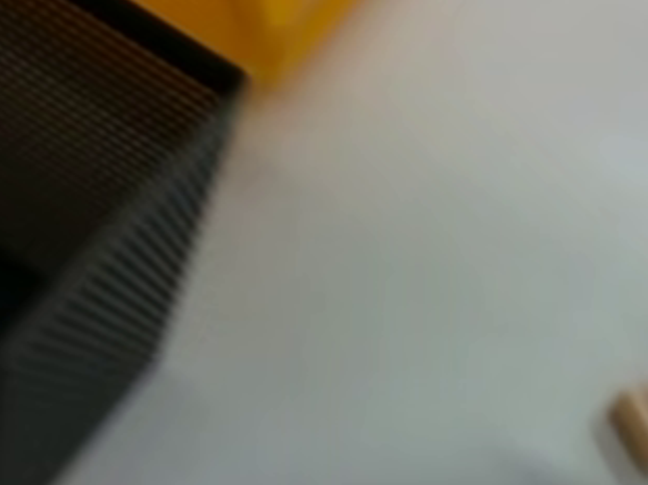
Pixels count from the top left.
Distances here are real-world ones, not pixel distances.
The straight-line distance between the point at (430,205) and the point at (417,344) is 2 inches.
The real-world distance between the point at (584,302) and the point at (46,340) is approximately 8 inches.
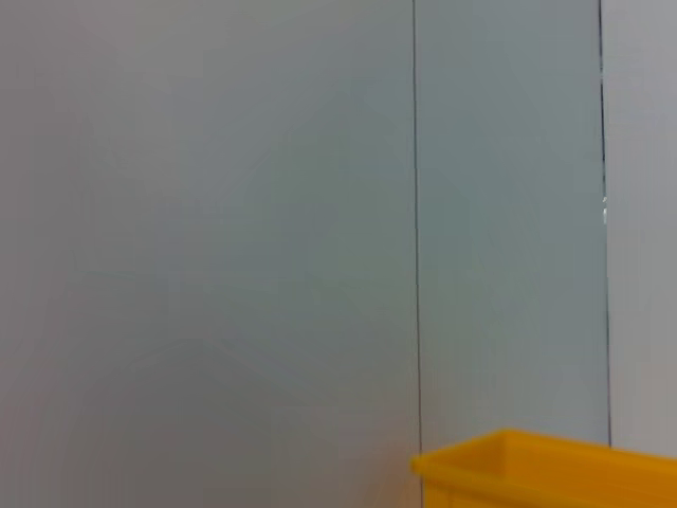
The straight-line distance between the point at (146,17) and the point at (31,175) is 5 inches.
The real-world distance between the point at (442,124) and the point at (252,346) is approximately 12 inches.
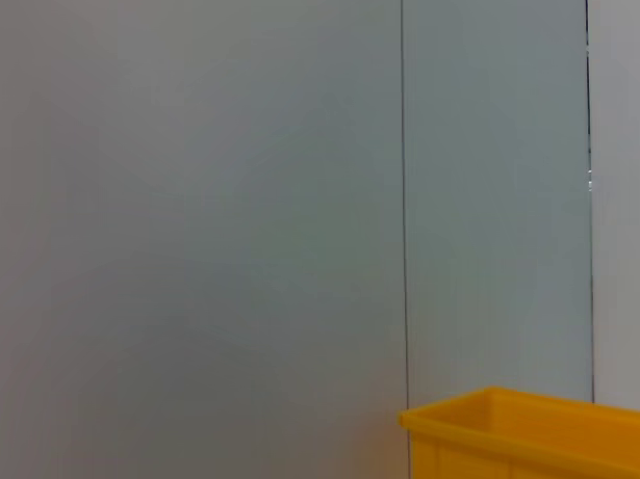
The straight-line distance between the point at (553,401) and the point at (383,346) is 6 inches.
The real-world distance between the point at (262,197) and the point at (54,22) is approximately 7 inches.
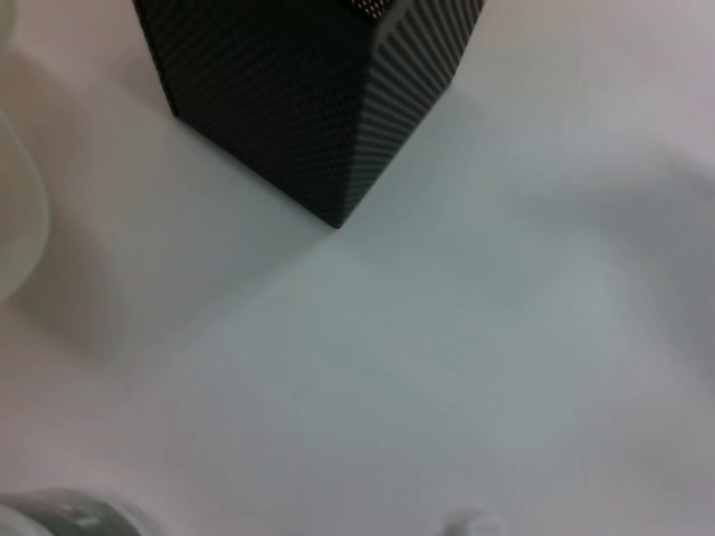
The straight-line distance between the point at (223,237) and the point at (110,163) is 2 inches.
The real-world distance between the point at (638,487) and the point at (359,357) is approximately 4 inches.
